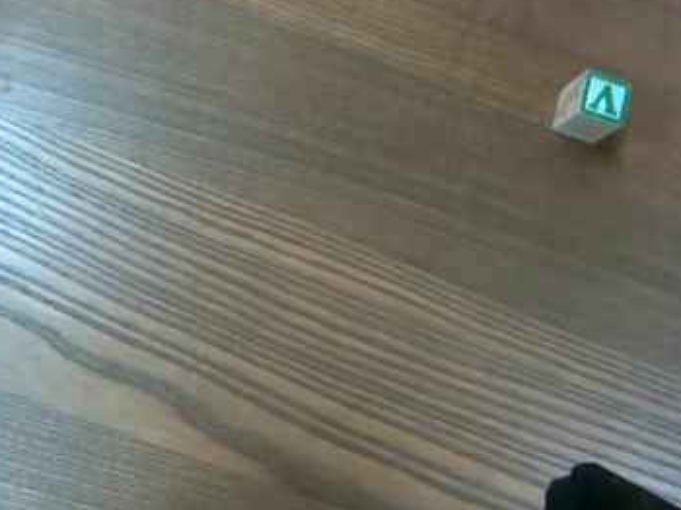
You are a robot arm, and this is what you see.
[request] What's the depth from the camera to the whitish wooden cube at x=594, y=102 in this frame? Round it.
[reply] 15 in.
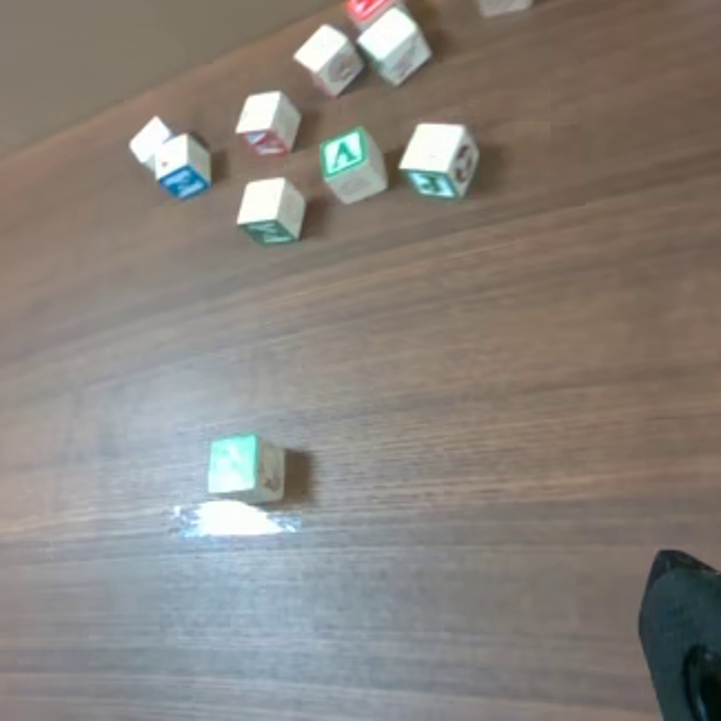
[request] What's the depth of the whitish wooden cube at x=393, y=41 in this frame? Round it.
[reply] 18 in.
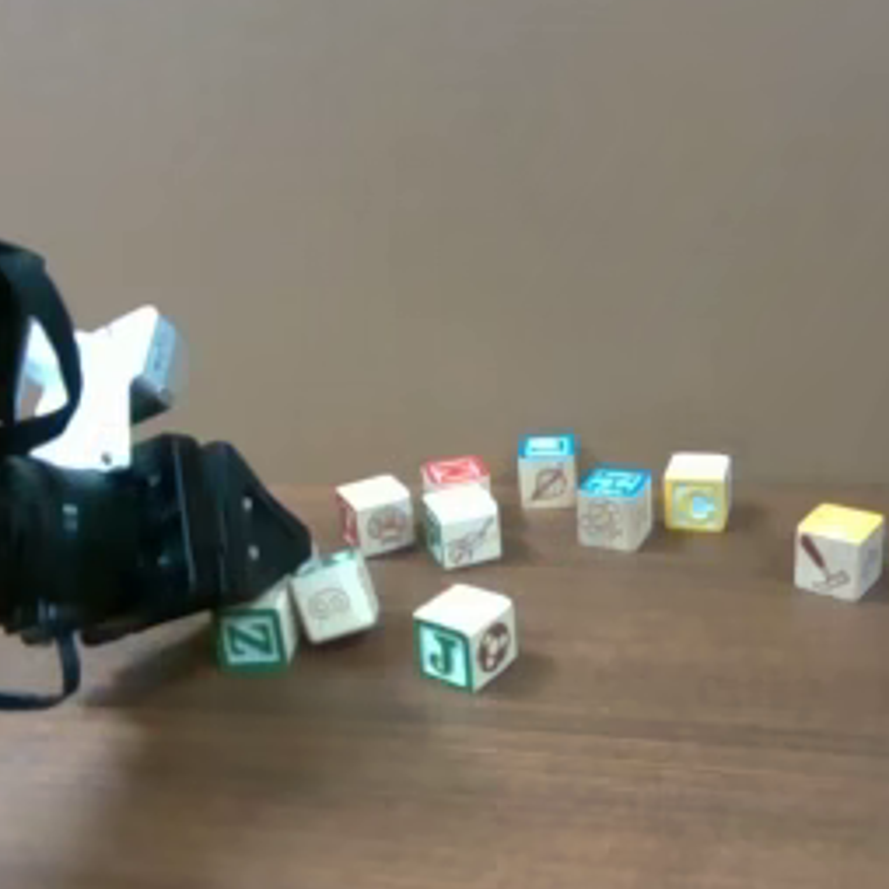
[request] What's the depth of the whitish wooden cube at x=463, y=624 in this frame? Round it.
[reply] 18 in.
